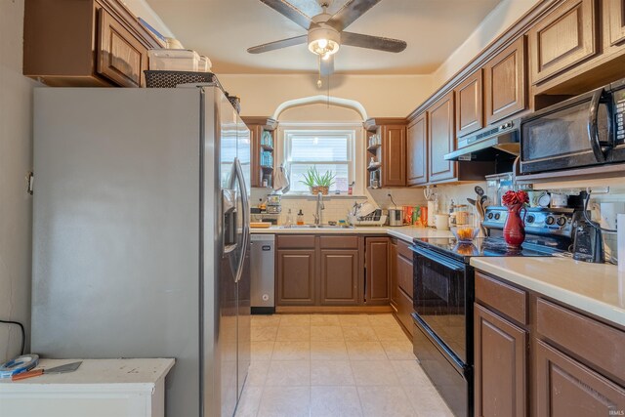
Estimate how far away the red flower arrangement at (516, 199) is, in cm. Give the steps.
Edge pixels: (501, 199), (528, 197)
Actual span ≈ 16.7 cm
Span in the image = √((528 - 501)² + (199 - 197)²) = 27 px
Focal length ≈ 290 px
Depth = focal length · actual span / span in the image = 290 · 16.7 / 27 = 179.4 cm
